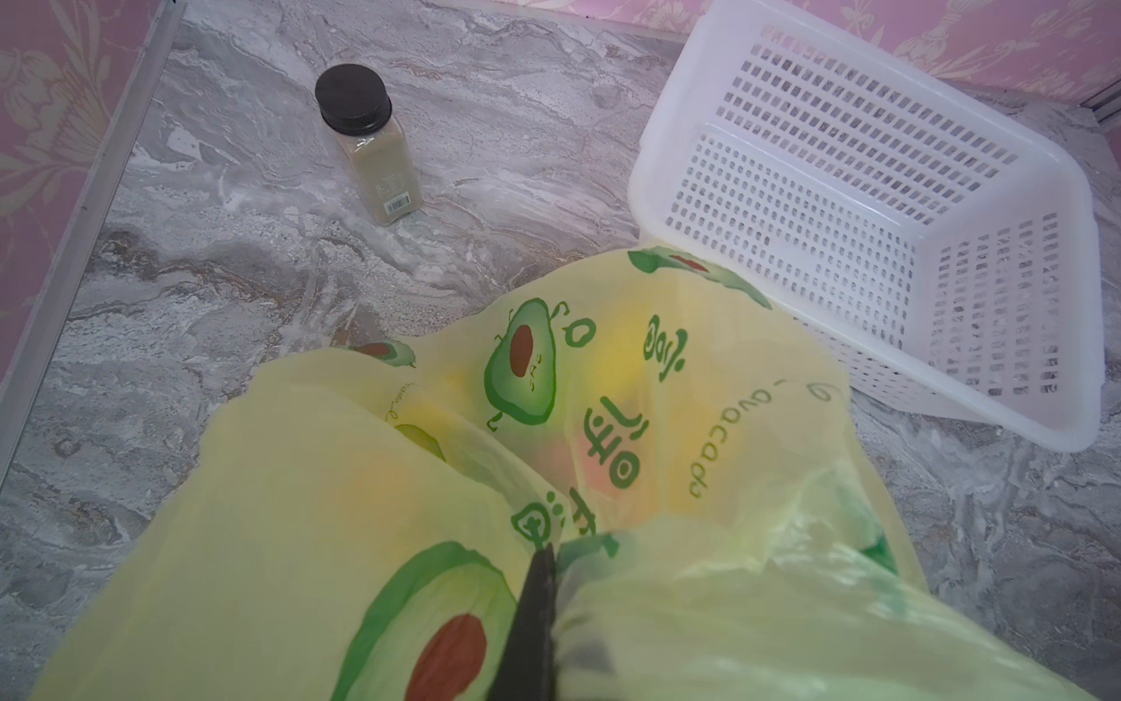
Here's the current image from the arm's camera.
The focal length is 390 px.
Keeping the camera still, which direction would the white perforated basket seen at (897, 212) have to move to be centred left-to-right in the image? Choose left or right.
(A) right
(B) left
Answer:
B
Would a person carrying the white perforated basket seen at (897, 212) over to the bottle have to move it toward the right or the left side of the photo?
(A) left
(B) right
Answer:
A
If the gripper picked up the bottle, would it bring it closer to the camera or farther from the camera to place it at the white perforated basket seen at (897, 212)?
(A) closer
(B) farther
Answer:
B
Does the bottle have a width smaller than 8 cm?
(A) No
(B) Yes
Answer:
B
